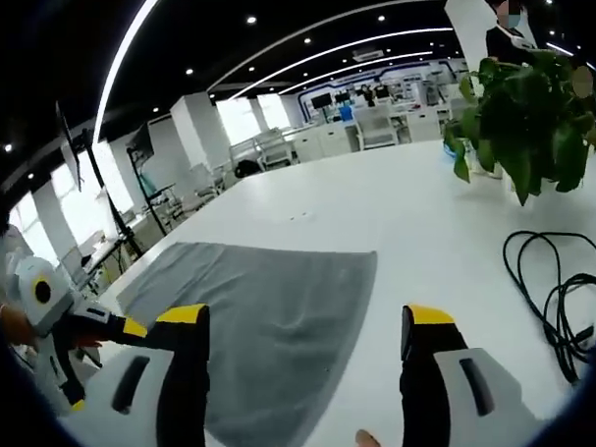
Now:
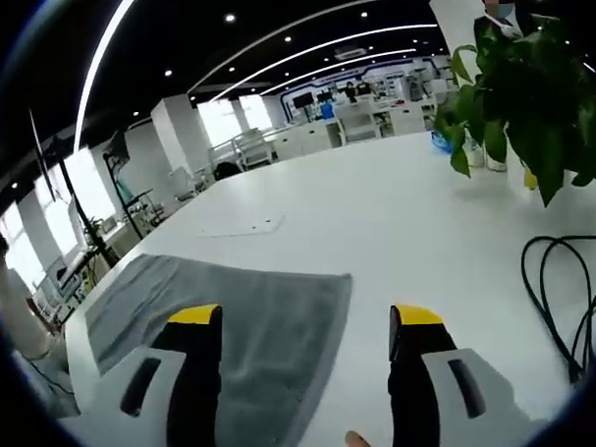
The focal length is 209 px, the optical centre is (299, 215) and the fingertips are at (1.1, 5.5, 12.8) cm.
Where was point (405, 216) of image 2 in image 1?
[415, 213]
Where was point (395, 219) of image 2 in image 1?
[407, 216]
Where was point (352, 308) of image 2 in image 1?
[375, 286]
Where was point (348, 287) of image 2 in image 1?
[374, 264]
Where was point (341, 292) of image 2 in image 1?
[368, 268]
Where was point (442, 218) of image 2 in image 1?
[445, 216]
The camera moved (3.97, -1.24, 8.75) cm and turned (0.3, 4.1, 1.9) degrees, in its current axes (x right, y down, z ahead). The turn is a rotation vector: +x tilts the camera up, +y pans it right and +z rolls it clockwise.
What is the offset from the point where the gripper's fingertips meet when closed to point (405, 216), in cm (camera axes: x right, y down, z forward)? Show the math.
Same point in image 1: (415, 213)
Lens distortion: too large to triangulate
Estimated depth ≈ 29.9 cm
Right of the camera ≈ 16.6 cm
Down from the camera ≈ 0.2 cm
From the fingertips = (right, down, depth) − fingertips = (16.6, 0.2, 29.9) − (1.1, 5.5, 12.8) = (15.5, -5.3, 17.1) cm
If I closed now, would that point be between the fingertips? no
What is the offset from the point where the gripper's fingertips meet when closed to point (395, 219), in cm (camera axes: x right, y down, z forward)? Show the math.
Same point in image 1: (407, 216)
Lens distortion: small
Without the rotation = (407, 216) rotated by (-0.3, -4.1, -1.9) degrees = (389, 214)
Parallax in x = 389 − 395 = -6 px, too small to triangulate
Estimated depth ≈ 30.3 cm
Right of the camera ≈ 15.0 cm
Down from the camera ≈ 0.6 cm
From the fingertips = (right, down, depth) − fingertips = (15.0, 0.6, 30.3) − (1.1, 5.5, 12.8) = (13.9, -4.9, 17.5) cm
If I closed now, would that point be between the fingertips? no
